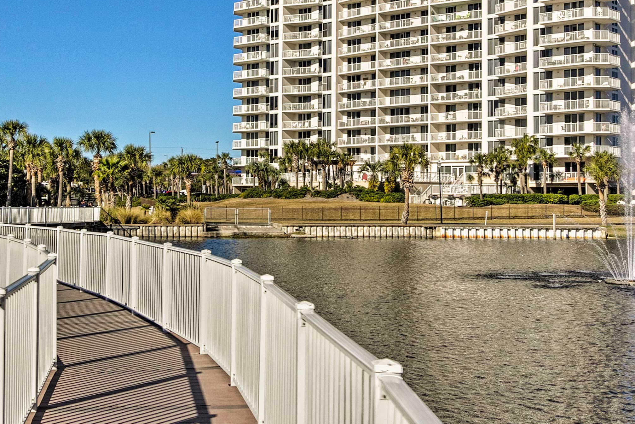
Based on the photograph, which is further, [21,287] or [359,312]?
[359,312]

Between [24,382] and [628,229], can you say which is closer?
[24,382]

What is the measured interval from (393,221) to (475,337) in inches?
2296

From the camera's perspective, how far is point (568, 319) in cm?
2591

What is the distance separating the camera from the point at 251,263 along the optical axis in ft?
146

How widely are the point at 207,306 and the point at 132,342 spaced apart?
1.71 metres

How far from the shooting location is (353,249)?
57.0 meters

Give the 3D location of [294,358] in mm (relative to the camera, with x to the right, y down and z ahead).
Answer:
(-169, 1046, 6189)

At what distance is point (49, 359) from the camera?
985cm

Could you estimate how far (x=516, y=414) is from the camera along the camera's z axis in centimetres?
1454

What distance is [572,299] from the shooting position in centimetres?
3080

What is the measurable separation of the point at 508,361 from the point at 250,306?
11752mm

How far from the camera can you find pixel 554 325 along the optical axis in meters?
24.7

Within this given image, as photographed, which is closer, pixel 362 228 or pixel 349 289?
pixel 349 289

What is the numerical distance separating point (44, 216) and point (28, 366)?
3580cm

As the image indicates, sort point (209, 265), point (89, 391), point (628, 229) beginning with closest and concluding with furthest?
1. point (89, 391)
2. point (209, 265)
3. point (628, 229)

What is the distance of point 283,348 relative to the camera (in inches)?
262

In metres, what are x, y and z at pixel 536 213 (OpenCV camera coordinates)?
(19.77, 0.06, 79.53)

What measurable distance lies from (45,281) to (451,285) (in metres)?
26.8

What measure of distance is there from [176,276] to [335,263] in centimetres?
3366

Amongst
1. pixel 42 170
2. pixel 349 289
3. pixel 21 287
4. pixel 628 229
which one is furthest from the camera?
pixel 42 170

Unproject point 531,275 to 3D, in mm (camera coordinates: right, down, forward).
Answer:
(9434, 2771, 39025)

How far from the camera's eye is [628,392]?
53.5 feet
